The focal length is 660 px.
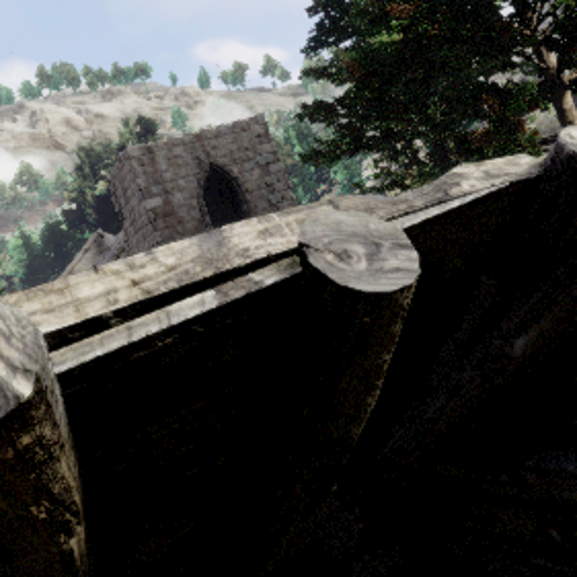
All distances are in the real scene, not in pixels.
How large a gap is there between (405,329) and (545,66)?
24.4 ft

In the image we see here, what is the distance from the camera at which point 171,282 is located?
146cm

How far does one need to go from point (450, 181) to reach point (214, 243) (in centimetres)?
74

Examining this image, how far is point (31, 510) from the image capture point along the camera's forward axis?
1356 millimetres

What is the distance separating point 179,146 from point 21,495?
81.2ft

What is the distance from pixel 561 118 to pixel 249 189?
60.3 feet

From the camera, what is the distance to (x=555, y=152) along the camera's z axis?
74.3 inches

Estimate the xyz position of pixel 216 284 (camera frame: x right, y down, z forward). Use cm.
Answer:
(-16, -2, 153)

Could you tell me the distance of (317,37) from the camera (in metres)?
16.9

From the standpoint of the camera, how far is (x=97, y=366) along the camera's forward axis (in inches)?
54.6

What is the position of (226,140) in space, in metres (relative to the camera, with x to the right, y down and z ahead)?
(-2.45, -6.05, 25.83)

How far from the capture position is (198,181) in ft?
82.4

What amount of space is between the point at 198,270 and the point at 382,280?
1.36 feet

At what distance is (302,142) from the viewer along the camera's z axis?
7319 cm

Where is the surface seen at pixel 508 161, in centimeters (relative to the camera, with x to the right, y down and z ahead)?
(68, -40, 198)

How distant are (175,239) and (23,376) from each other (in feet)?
78.6

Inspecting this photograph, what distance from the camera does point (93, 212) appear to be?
6093 centimetres

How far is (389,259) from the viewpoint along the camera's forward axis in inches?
60.7
